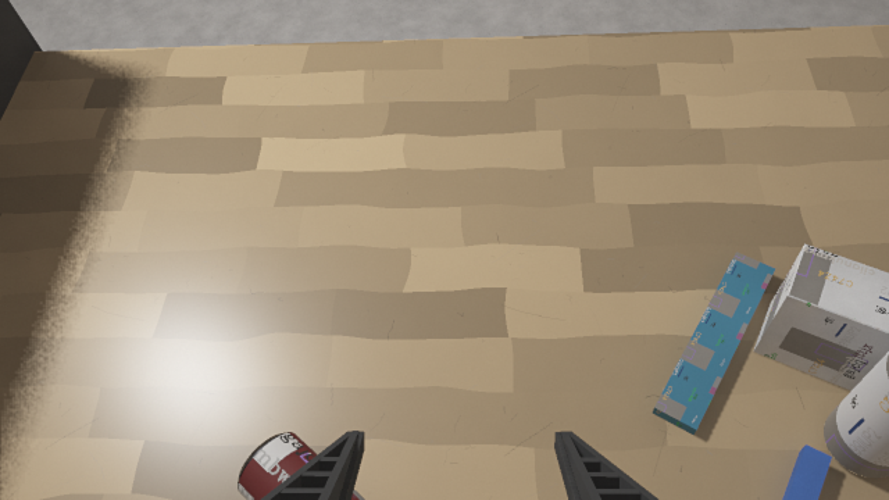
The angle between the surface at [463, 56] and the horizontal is 0°.
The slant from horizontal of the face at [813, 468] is 0°.
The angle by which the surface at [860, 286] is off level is 0°.
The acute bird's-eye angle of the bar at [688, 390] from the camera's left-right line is 57°.
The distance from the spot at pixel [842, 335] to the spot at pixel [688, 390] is 109 mm.
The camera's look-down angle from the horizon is 56°.
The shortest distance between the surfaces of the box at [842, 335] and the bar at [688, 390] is 8 mm.
